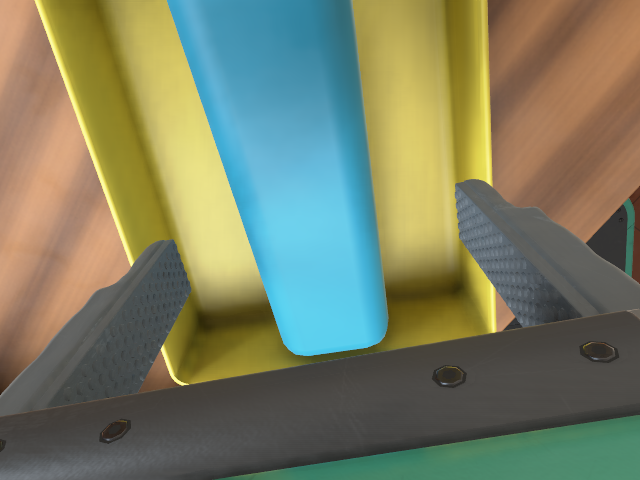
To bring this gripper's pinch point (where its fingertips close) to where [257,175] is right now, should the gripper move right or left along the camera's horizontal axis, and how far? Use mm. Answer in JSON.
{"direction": "left", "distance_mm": 23}

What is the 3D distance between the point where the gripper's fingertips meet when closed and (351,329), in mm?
71

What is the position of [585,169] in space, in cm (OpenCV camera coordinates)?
(15.6, -4.1, 27.5)

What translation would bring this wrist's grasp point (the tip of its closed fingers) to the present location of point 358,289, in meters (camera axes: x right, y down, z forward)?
(0.019, 0.024, 0.034)

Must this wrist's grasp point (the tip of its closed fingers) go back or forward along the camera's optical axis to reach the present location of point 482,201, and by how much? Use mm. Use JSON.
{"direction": "back", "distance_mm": 32}

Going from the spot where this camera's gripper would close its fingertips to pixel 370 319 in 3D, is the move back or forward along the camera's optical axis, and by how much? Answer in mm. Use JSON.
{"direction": "forward", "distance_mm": 49}

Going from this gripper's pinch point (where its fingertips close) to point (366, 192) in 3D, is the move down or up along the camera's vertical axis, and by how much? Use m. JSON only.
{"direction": "up", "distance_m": 0.019}

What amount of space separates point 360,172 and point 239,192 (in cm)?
4.9

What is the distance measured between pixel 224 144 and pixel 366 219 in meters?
0.066

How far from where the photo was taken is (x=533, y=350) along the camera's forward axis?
68 millimetres

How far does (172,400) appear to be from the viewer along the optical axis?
75 millimetres

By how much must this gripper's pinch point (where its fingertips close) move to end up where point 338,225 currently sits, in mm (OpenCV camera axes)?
(9, -6, 10)

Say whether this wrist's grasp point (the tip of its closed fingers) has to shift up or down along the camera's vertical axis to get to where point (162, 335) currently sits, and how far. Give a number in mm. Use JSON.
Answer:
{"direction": "down", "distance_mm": 33}

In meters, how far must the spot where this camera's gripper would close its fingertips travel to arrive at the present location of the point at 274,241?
0.023

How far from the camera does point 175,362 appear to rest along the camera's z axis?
0.863 feet

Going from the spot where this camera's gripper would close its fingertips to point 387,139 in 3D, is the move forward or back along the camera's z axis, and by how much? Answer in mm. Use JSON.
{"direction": "forward", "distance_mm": 80}

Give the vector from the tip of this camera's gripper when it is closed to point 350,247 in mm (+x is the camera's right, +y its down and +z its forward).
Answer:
(14, 4, 18)

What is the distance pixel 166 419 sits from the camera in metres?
0.071

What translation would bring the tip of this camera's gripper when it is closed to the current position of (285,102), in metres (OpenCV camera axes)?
(-0.011, -0.047, -0.024)

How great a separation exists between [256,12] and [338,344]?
0.534 feet
